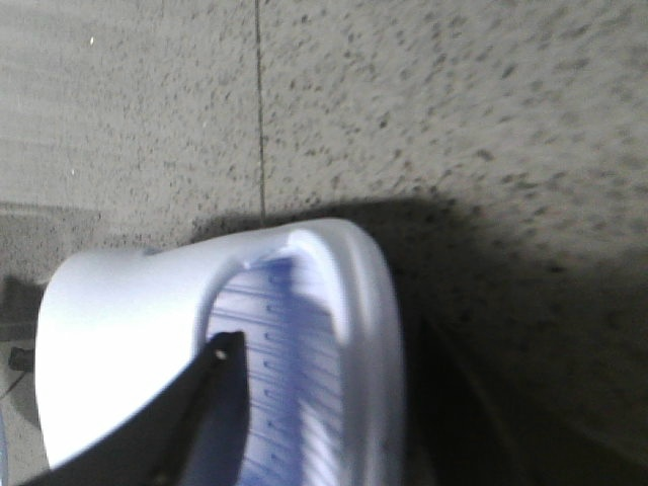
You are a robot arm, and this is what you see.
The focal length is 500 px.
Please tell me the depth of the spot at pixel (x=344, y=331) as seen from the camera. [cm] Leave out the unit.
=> 10.1
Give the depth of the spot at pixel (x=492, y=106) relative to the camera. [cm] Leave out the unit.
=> 11.8
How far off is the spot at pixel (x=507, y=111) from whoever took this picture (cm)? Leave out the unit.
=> 11.5
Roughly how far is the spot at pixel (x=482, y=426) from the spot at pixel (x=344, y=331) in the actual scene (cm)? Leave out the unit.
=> 3.3
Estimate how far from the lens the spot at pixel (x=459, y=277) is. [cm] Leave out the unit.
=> 12.1
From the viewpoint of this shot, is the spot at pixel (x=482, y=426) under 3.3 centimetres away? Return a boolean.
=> false
